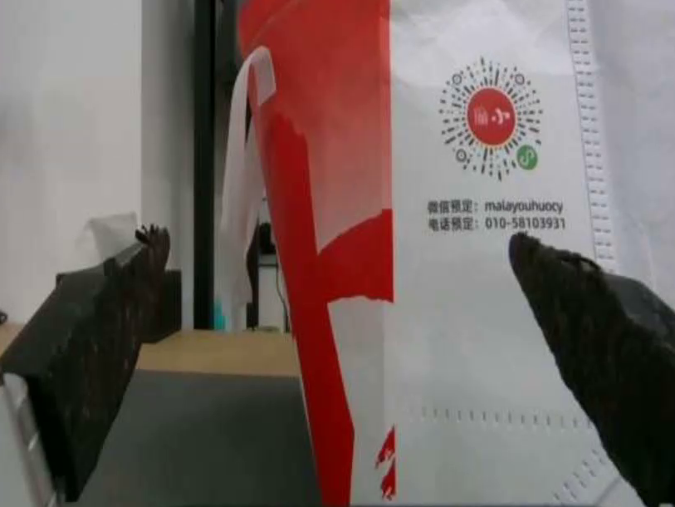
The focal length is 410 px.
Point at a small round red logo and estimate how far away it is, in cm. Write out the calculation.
Position in the image: (491, 110)
Edge pixels: (467, 117), (516, 117)
Size in the image = 516 - 467 = 49 px
Physical size ≈ 2.2 cm
Depth = focal length · physical size / size in the image = 410 · 2.2 / 49 = 18.4 cm
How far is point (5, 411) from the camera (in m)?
0.063
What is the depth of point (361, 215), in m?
0.193
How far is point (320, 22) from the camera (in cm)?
22.1
